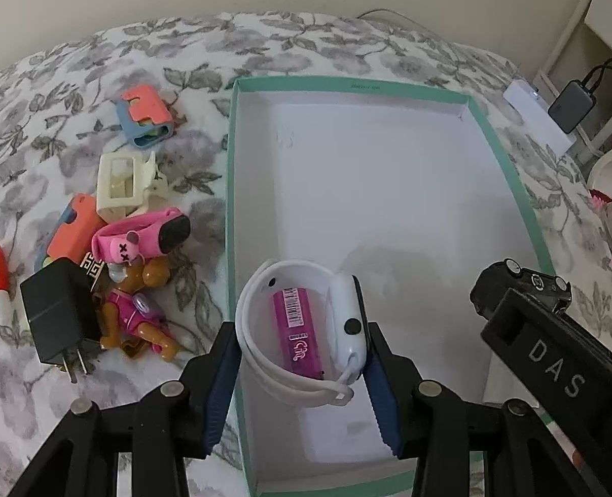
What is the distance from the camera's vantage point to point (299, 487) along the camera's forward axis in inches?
5.30

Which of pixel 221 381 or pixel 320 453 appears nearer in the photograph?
pixel 221 381

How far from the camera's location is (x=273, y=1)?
1.154 ft

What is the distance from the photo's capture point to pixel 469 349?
18.0 centimetres

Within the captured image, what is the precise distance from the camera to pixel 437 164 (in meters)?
0.24

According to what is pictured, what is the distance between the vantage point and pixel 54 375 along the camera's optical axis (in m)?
0.14

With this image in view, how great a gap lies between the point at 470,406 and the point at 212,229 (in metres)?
0.18

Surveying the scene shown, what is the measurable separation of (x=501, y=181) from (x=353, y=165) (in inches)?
5.41

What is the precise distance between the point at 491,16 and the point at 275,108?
441 mm

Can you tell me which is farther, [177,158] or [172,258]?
[177,158]

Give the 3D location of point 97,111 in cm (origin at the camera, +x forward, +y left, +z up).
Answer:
(23.6, 20.6, 13.7)

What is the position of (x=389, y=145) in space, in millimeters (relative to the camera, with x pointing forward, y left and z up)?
(245, -70, 86)

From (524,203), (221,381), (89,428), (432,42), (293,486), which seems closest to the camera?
(89,428)

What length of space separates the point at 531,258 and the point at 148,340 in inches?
10.94

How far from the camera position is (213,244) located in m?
0.20

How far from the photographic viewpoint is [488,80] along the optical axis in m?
0.34

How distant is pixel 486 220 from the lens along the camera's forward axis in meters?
0.23

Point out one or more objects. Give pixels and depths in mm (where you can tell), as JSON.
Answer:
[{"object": "pink stick", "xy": [298, 332]}, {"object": "white smartwatch", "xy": [348, 323], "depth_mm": 100}]
